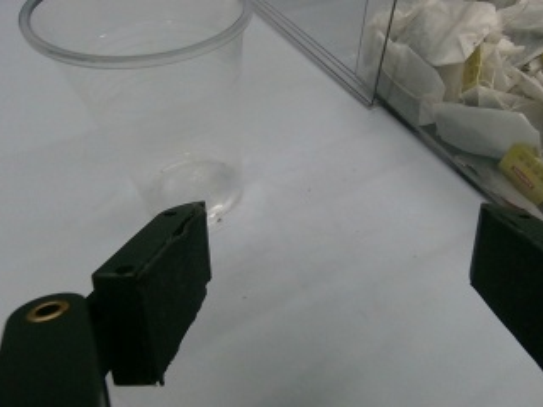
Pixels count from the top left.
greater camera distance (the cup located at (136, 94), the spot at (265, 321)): the spot at (265, 321)
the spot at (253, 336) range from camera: 150 millimeters
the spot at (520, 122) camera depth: 153 millimeters
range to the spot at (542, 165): 152 millimeters
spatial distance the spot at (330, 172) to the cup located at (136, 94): 116 millimeters
